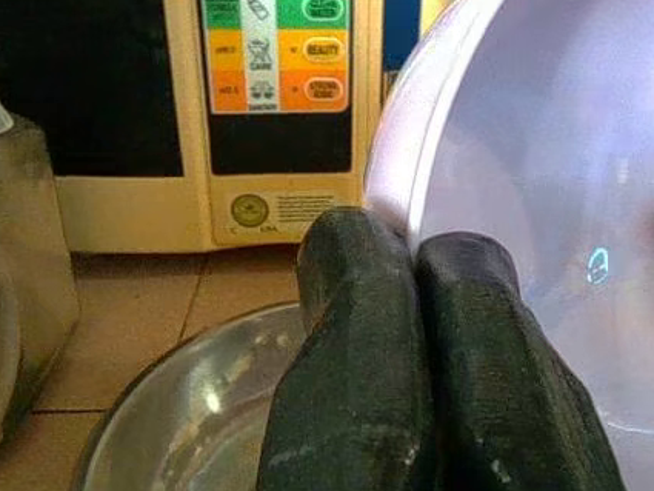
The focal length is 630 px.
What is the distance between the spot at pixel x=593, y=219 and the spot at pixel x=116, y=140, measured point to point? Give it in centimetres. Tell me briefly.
22.0 centimetres or so.
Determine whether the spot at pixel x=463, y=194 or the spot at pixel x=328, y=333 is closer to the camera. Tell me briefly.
The spot at pixel x=328, y=333, I think.
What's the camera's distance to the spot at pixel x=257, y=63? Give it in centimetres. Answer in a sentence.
It's roughly 28.9 centimetres from the lens.
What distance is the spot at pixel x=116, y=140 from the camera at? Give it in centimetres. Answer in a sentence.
It's 30.1 centimetres away.
